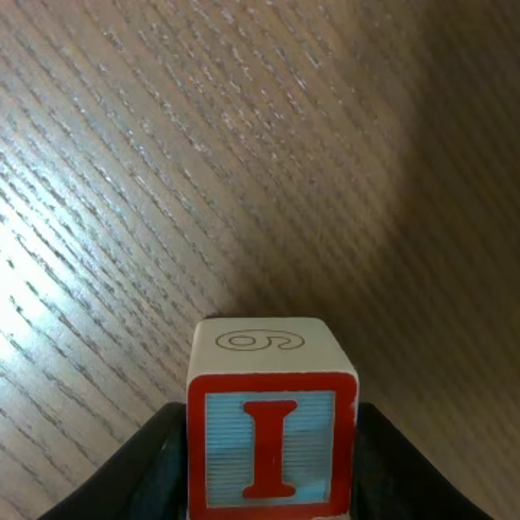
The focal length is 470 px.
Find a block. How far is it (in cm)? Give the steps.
Location: (272, 377)
Edges: (188, 418), (354, 418)
Size in the image = 354 - 188 = 166 px
Actual size ≈ 2.9 cm
Distance from the camera = focal length × actual size / size in the image = 470 × 2.9 / 166 = 8.2 cm
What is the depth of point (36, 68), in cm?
9.3
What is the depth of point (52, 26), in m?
0.092
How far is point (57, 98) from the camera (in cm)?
9.5
